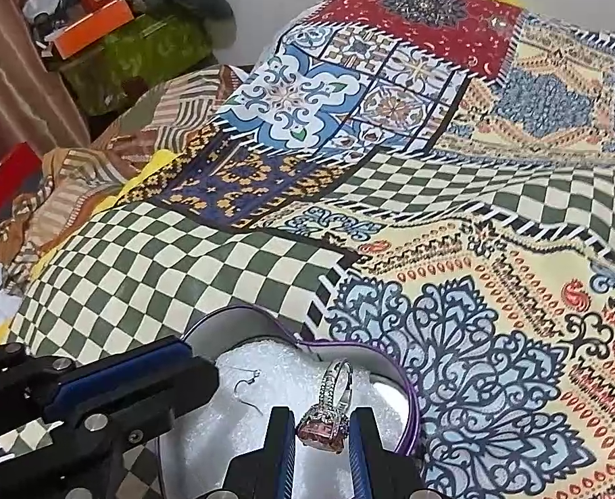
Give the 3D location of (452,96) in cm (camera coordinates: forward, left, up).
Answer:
(39.3, -14.6, 16.2)

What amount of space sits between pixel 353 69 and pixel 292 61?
0.210 ft

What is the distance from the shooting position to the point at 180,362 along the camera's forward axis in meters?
0.135

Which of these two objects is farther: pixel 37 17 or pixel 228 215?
pixel 37 17

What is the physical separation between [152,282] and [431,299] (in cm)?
15.0

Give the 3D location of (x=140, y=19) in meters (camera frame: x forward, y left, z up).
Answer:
(1.253, 0.584, 0.848)

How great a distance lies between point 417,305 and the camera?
0.179 metres

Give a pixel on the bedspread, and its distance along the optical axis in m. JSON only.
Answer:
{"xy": [531, 310], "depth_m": 0.171}

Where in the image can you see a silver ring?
[328, 408]

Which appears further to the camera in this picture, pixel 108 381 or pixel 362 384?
pixel 362 384

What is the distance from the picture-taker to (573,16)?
2.866 feet

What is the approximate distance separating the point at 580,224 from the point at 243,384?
0.191 m

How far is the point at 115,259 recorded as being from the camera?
24.5 centimetres

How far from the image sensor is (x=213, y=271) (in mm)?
222

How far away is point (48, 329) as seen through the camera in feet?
0.736

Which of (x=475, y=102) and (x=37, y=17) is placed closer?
(x=475, y=102)

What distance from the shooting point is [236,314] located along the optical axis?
0.569 feet

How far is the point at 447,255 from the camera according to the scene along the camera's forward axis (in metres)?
0.196

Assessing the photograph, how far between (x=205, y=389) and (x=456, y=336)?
105 mm
